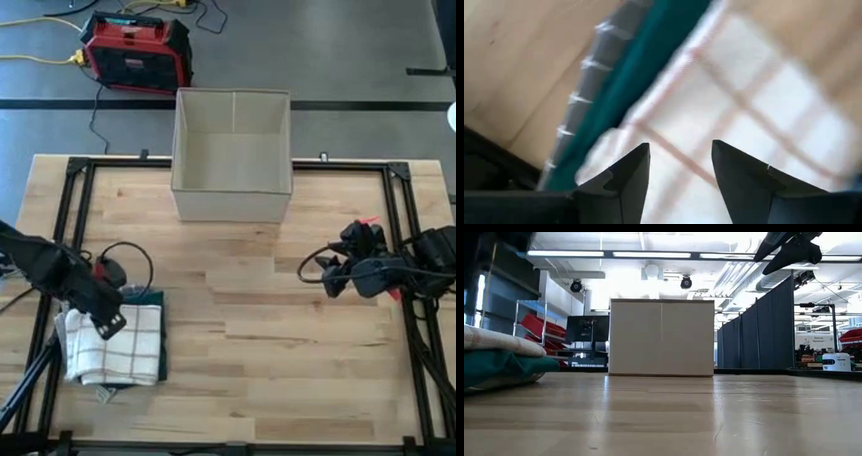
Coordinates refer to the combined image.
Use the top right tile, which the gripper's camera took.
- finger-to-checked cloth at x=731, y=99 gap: 16 cm
